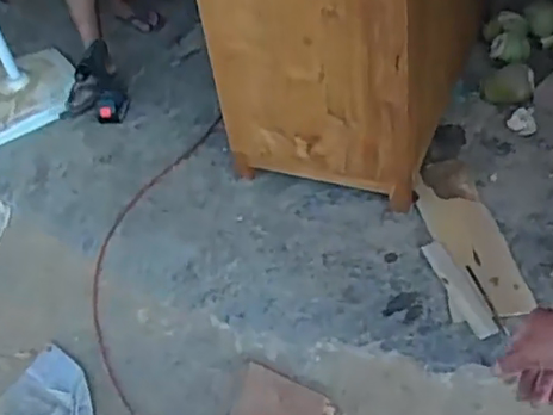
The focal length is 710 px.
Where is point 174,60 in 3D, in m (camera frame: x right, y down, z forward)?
(-0.351, -0.508, 2.471)

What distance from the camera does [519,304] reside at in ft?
5.100

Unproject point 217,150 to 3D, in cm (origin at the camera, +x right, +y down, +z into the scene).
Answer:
(-17.0, -16.4, 206.4)

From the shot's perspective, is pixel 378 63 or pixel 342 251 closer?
pixel 378 63

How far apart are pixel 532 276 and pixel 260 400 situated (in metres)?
0.679

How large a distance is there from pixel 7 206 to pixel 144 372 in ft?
2.357

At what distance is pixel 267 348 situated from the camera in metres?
1.638

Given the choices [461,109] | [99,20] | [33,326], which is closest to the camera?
[33,326]

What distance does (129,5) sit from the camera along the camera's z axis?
103.28 inches

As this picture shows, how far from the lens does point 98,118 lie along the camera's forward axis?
221.4 centimetres

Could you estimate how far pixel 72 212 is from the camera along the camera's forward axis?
2.006 m

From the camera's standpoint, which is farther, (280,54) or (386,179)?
(386,179)

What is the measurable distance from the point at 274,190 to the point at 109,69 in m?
0.765

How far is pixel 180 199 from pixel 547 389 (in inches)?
52.78

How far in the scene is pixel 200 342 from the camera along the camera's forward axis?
170.2 cm

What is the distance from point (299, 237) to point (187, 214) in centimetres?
34.0

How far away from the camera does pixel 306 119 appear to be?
171.6cm

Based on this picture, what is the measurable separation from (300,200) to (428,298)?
1.495ft

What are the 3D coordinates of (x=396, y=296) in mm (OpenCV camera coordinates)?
(278, 206, 1637)

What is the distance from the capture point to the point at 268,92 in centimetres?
166.9

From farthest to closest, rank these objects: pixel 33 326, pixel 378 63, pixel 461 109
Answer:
pixel 461 109, pixel 33 326, pixel 378 63

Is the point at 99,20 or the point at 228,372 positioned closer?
the point at 228,372

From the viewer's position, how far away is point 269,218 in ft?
6.086
